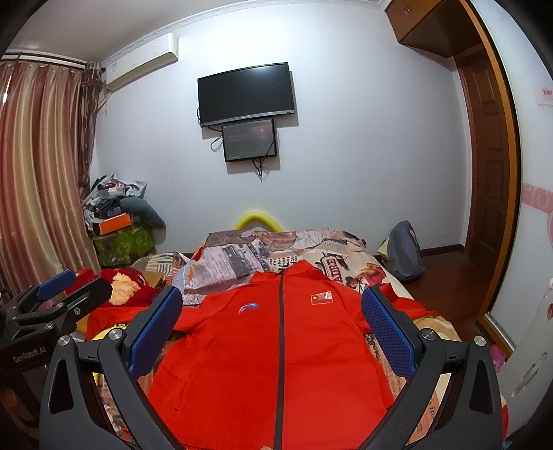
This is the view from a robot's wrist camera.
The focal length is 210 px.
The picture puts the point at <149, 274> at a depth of 954 mm.
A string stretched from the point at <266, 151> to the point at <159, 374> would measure 1440 mm.
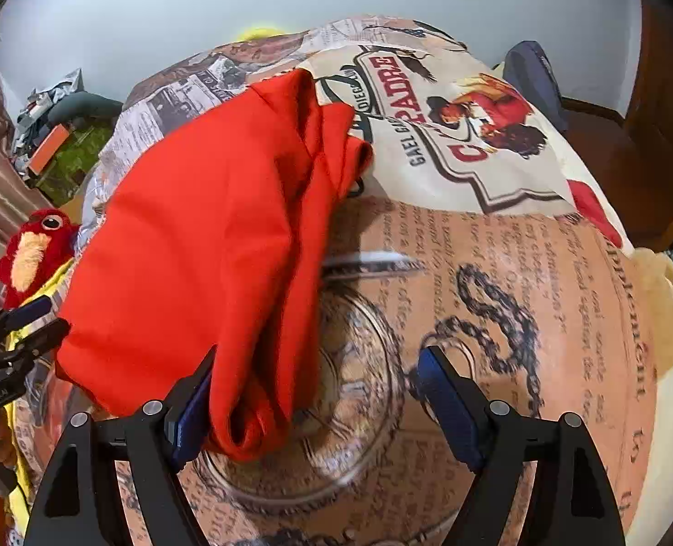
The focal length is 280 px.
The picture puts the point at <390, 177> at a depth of 208 mm.
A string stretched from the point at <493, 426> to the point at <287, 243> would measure 104 mm.
